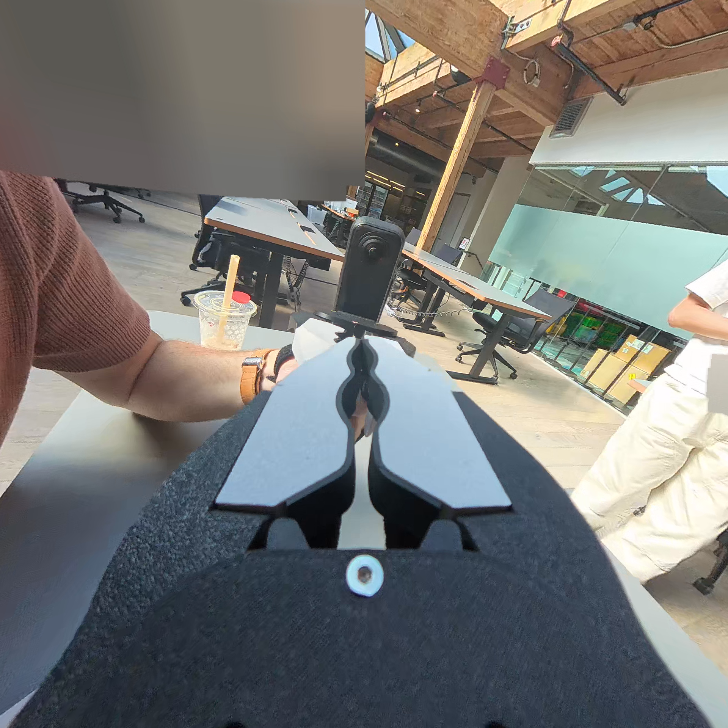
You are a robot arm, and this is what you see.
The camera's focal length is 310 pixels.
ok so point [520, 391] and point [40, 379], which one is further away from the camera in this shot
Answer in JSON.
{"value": "point [520, 391]"}
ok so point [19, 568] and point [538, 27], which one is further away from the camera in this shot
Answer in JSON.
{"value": "point [538, 27]"}
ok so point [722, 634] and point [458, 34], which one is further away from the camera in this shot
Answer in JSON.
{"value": "point [458, 34]"}
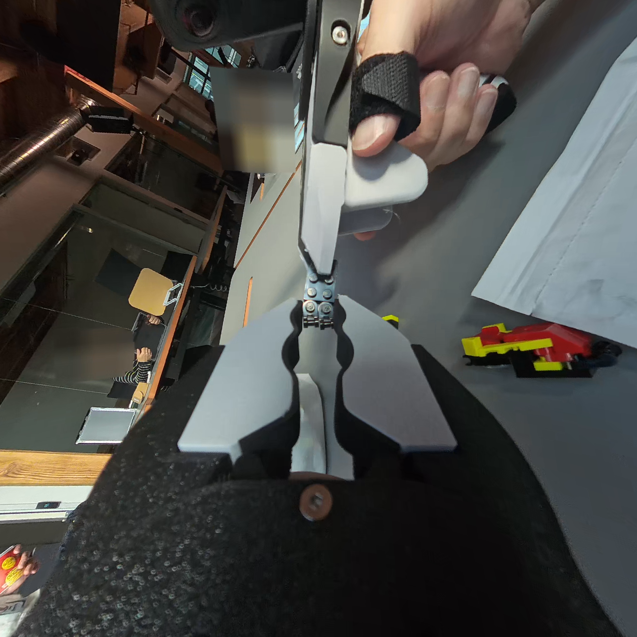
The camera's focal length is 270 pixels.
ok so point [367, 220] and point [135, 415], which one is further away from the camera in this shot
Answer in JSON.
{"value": "point [135, 415]"}
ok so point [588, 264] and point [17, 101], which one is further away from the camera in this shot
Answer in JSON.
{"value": "point [17, 101]"}
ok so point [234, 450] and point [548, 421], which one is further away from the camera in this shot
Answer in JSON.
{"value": "point [548, 421]"}
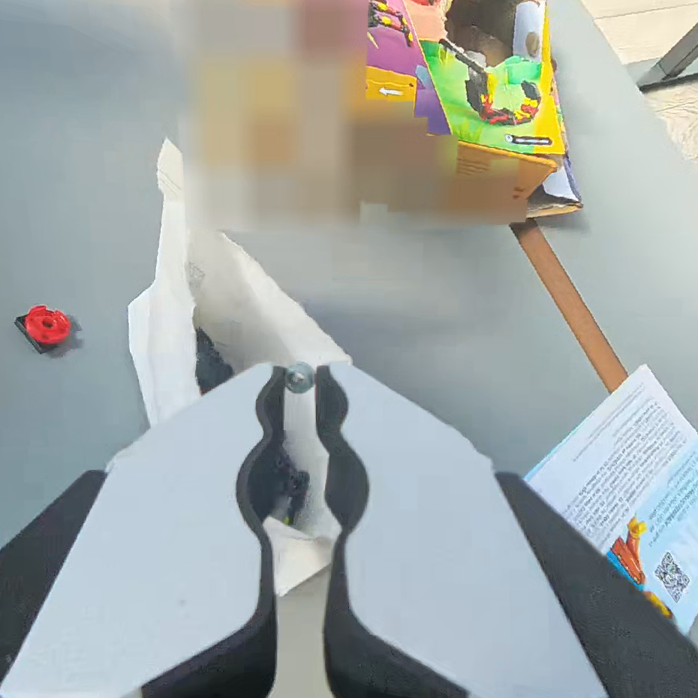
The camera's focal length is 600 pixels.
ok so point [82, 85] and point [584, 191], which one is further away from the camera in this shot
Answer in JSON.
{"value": "point [584, 191]"}
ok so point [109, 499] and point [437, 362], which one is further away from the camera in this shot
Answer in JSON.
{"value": "point [437, 362]"}
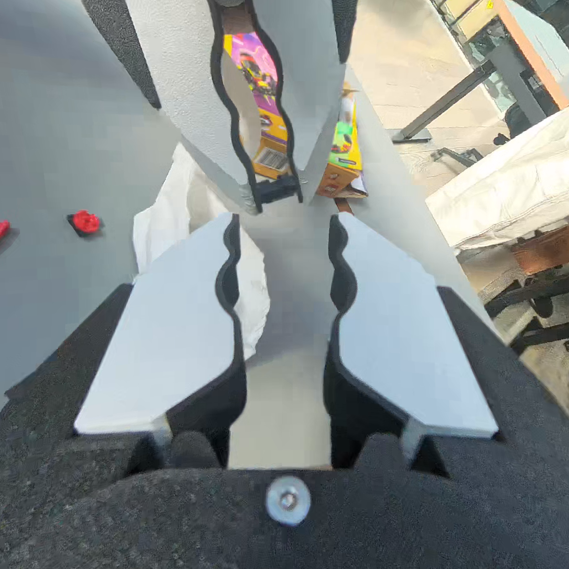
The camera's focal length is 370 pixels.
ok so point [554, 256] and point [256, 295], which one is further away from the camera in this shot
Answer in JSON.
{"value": "point [554, 256]"}
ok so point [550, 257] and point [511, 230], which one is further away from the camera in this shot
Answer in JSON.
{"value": "point [550, 257]"}
